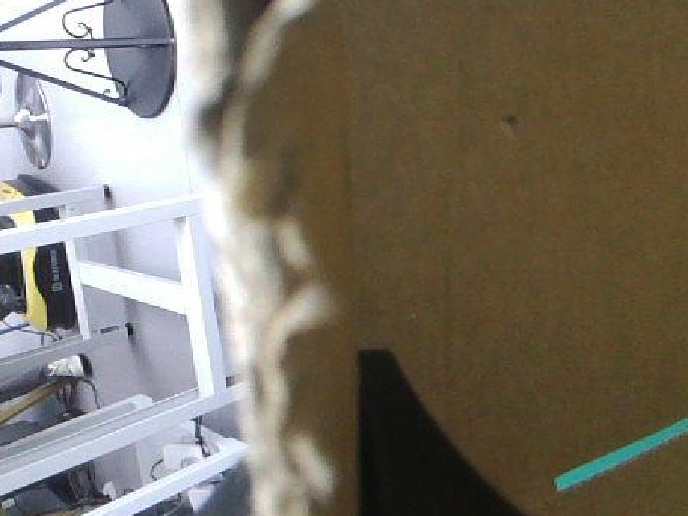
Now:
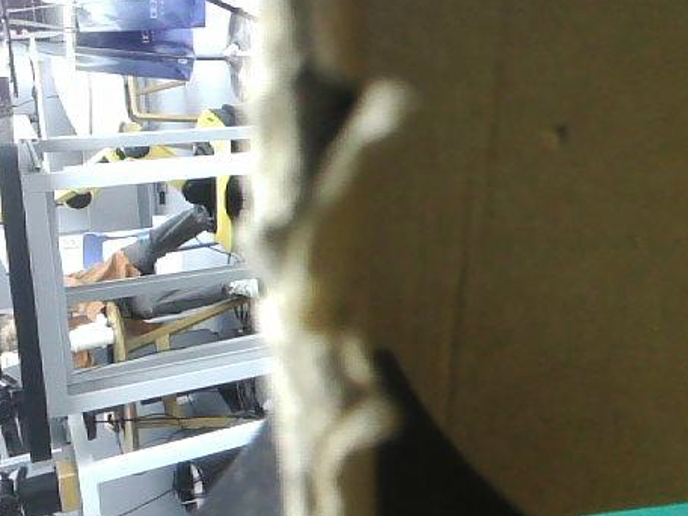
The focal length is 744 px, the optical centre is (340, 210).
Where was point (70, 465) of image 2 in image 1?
out of view
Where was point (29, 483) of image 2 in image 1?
out of view
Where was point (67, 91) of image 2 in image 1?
out of view
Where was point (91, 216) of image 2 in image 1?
out of view
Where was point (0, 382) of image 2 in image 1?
out of view
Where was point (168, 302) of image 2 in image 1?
out of view
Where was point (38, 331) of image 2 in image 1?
out of view
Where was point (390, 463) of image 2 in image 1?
on the gripper
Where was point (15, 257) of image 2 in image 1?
out of view
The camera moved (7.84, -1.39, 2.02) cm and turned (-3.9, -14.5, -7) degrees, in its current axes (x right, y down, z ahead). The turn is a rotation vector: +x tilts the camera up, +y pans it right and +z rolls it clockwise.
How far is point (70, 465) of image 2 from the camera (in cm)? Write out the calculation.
Same point in image 1: out of view, so can't triangulate
Depth by eye ≈ 245.7 cm
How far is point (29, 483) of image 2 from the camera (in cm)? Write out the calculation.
Same point in image 1: out of view, so can't triangulate
Depth by eye ≈ 248.6 cm
